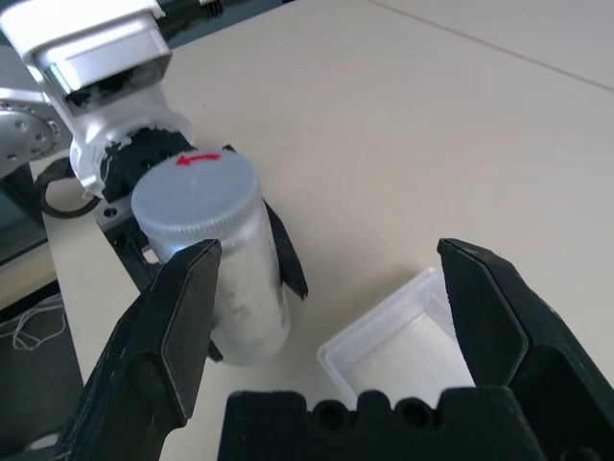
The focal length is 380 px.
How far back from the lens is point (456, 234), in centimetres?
29.2
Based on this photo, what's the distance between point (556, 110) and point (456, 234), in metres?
0.205
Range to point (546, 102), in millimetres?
390
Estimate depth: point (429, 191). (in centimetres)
32.7
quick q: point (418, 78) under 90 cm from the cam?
Yes
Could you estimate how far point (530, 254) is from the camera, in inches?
10.7
